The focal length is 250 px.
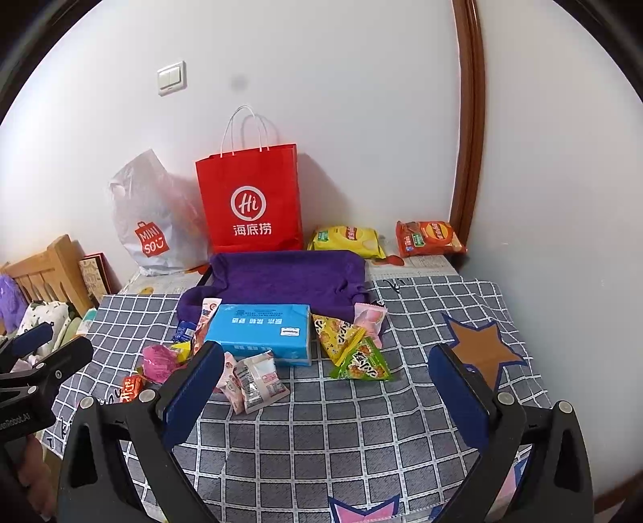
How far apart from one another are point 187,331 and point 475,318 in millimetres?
544

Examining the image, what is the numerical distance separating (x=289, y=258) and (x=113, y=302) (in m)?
0.467

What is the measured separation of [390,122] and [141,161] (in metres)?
0.609

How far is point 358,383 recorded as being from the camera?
1.070 feet

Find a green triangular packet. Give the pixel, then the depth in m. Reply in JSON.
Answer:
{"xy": [362, 362], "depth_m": 0.314}

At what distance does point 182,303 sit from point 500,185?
0.766 meters

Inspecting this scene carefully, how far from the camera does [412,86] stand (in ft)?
1.562

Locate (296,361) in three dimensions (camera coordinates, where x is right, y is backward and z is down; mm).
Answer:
(-43, -341, 126)

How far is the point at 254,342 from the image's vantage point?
32.4 cm

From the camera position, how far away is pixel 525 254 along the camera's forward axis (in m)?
0.420

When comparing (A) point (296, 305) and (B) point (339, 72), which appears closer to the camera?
(A) point (296, 305)

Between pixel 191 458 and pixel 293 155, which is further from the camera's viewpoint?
pixel 293 155

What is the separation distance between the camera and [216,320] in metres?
0.354

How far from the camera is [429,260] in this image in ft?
2.000

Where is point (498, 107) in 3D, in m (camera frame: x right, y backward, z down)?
(0.427, -0.397, -0.412)

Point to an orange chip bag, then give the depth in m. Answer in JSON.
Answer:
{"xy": [428, 237], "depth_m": 0.624}

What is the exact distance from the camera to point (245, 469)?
0.705 ft

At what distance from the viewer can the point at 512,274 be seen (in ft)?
1.540

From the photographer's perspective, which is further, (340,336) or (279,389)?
(340,336)

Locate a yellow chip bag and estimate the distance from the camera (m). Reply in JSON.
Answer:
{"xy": [348, 239], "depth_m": 0.612}
